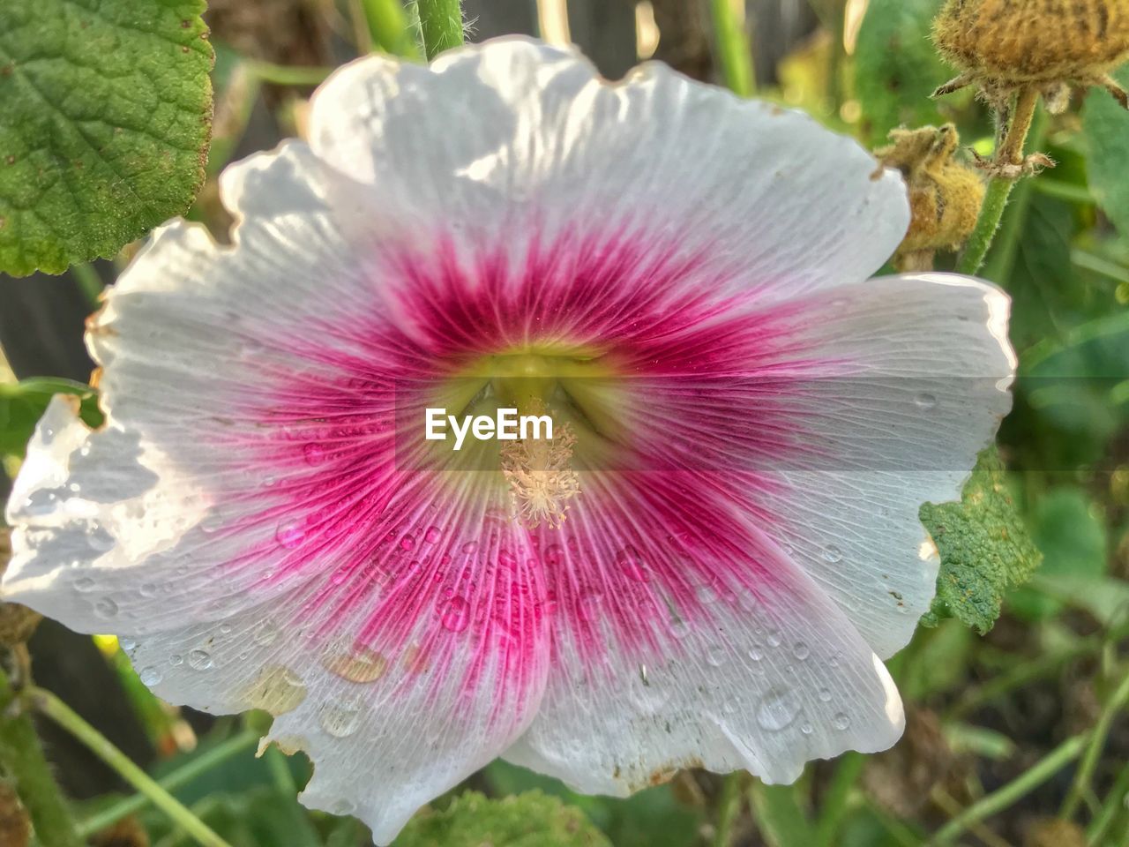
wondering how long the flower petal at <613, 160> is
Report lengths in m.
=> approx. 0.053 metres
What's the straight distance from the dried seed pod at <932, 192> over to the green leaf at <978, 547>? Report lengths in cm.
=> approx. 4.0 centimetres
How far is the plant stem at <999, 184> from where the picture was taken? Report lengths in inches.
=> approx. 6.4 inches
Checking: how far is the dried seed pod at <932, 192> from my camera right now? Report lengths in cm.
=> approx. 16.7 centimetres
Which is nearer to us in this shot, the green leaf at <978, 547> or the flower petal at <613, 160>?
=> the flower petal
